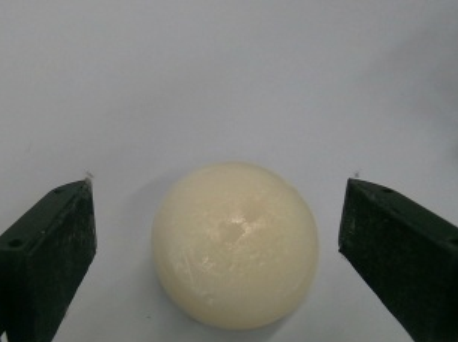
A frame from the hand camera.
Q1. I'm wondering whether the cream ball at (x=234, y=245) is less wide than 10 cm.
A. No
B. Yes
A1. B. Yes

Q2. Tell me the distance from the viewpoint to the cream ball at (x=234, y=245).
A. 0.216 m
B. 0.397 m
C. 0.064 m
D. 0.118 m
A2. D. 0.118 m

